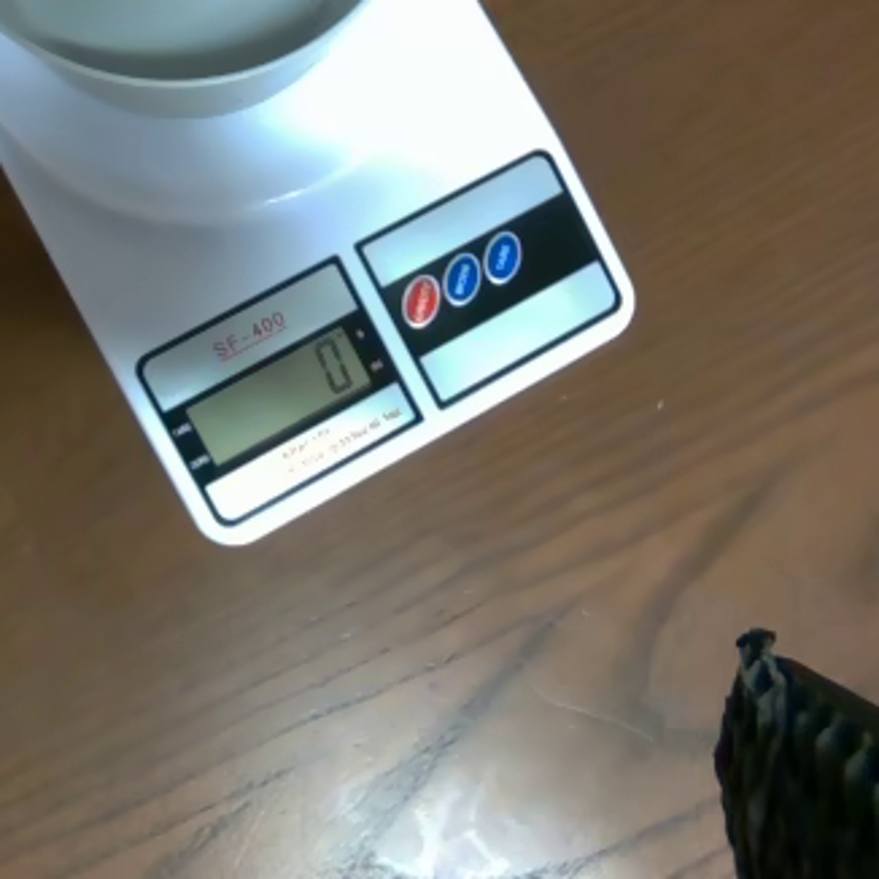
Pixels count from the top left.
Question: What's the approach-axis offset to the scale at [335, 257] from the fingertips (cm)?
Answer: 17.9

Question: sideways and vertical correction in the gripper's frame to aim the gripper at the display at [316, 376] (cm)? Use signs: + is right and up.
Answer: 0.1, -3.6

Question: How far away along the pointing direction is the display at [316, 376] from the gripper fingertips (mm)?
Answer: 163

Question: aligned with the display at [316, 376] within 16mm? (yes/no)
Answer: no

